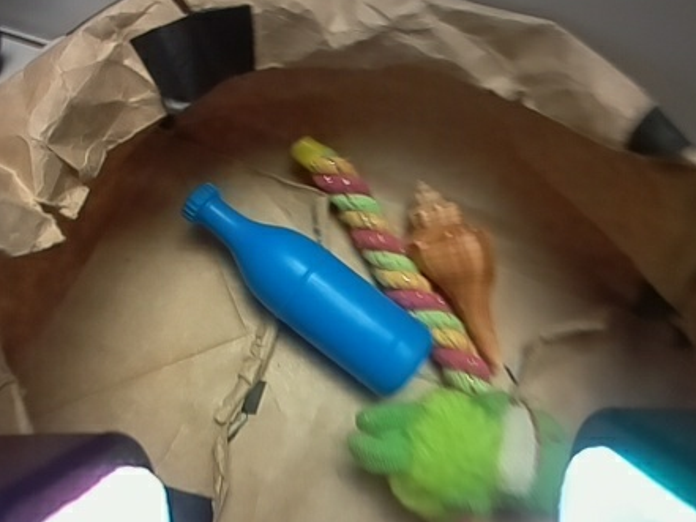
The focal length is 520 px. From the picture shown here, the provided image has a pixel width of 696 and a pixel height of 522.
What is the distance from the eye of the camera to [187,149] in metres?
0.28

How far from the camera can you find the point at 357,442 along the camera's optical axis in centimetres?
19.1

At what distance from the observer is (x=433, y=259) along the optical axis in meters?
0.24

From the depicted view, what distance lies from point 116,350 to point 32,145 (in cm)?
11.0

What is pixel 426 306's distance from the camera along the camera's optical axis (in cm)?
23.3

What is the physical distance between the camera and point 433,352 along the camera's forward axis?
0.742ft

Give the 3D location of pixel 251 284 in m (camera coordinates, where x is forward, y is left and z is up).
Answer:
(0.232, 0.043, -0.010)

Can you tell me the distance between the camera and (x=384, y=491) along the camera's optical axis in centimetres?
21.5

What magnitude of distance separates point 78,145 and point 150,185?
0.10 m

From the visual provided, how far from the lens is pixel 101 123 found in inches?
6.81

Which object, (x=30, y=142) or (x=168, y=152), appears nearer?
(x=30, y=142)

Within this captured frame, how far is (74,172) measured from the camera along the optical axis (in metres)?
0.17

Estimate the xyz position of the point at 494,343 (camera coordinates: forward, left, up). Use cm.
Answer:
(23.1, -6.5, -3.6)

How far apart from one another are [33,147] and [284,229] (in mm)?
108

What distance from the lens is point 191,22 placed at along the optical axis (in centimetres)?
17.9

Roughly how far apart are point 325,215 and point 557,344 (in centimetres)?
12.6

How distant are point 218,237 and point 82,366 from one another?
0.279 feet

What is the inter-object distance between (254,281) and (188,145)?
0.10m

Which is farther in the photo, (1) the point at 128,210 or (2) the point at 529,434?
(1) the point at 128,210

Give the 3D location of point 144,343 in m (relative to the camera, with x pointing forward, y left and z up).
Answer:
(0.235, 0.093, -0.037)

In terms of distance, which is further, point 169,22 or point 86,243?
point 86,243
